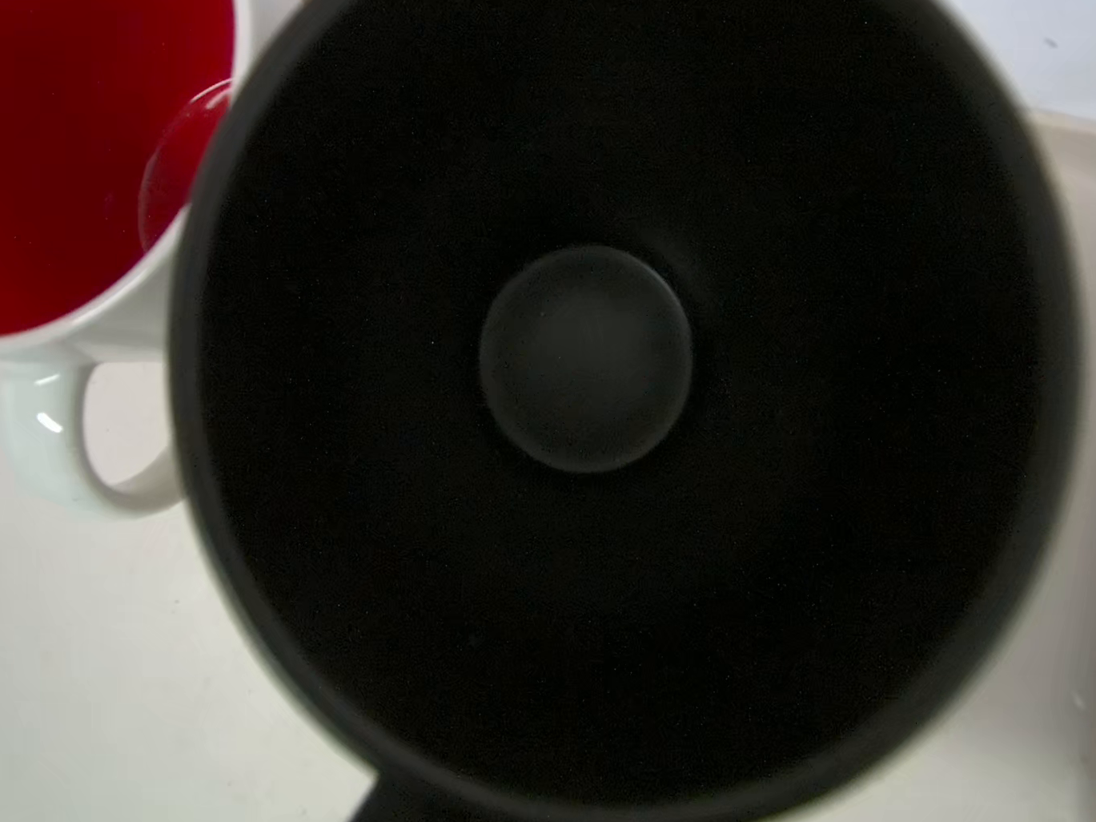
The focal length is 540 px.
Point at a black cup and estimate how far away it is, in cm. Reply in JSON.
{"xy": [624, 360], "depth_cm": 13.8}
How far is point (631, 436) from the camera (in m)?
0.14
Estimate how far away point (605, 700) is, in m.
0.07
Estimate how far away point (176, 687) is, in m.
0.16
